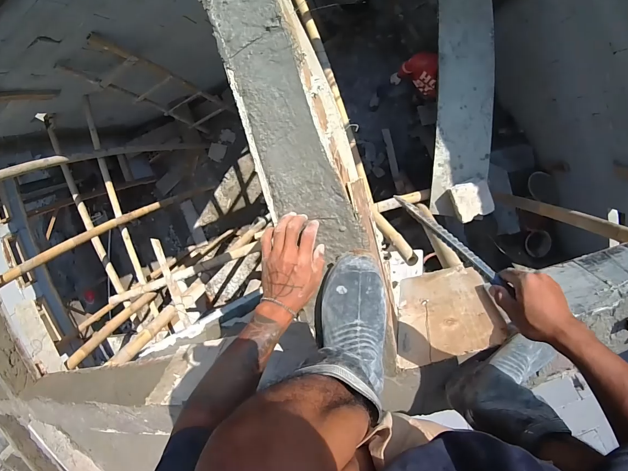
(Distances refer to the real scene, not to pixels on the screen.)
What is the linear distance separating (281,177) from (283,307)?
19.2 centimetres

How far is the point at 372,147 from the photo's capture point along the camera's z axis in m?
2.979

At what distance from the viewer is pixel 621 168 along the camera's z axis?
1.183 meters

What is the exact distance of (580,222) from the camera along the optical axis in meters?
1.021

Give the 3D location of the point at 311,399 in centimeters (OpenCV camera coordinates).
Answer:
(-0.2, 13.4, 25.4)

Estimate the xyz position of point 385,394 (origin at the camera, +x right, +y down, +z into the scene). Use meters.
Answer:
(0.137, 0.298, 0.577)

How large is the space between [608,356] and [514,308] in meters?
0.137

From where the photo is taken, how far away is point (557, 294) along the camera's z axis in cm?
32.2

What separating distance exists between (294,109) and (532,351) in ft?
1.758

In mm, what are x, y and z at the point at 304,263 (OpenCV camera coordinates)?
(-12, 38, 462)

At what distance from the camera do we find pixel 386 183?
9.962 feet

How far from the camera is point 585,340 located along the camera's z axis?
0.271 m

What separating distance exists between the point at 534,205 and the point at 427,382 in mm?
1277

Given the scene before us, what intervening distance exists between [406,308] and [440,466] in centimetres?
55.4

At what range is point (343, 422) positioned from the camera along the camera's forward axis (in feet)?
0.797

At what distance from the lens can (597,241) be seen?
1.521 meters

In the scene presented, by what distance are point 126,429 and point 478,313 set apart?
992mm

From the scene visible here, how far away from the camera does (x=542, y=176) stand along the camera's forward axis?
1.941 meters
